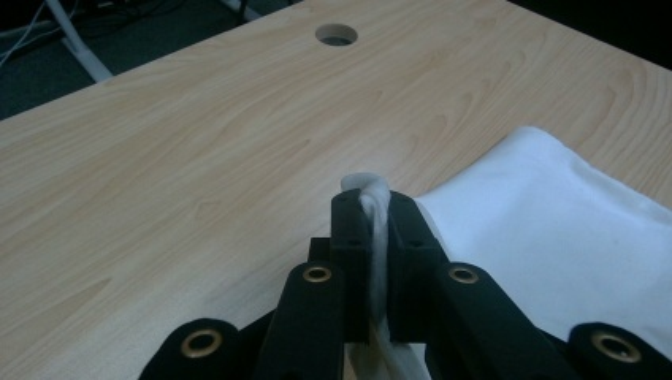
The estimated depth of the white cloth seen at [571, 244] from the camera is 23.3 centimetres.
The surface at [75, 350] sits 19.1 centimetres from the camera.
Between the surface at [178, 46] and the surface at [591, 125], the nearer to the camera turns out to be the surface at [591, 125].
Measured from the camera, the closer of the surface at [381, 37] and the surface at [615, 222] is the surface at [615, 222].
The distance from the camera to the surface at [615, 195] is 25.6 centimetres.
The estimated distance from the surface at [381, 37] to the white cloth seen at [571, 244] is 29.5 centimetres.
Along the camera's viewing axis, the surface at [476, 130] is 31.7 centimetres out.
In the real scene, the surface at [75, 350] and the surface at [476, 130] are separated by 33.6 centimetres, point to point.
